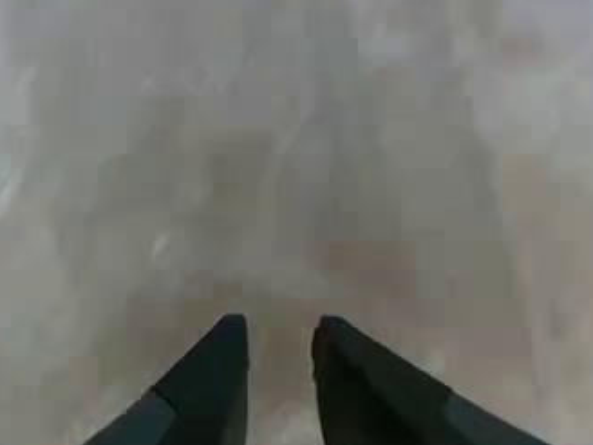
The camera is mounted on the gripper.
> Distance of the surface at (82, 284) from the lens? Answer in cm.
About 10.2 cm.
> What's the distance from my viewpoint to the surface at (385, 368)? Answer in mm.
Maybe 83 mm.
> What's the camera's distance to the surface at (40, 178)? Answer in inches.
Approximately 4.0 in.
